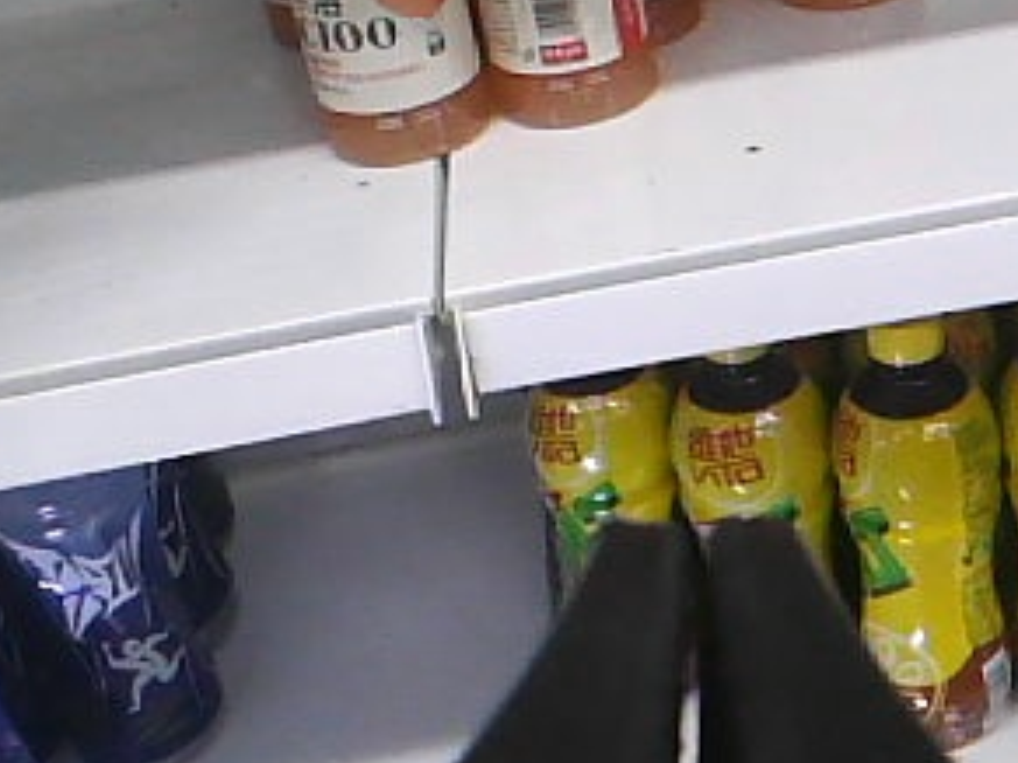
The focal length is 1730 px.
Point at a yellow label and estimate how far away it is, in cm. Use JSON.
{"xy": [921, 481], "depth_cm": 68.3}
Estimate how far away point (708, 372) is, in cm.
70.4
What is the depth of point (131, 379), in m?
0.545
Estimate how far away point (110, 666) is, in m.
0.774
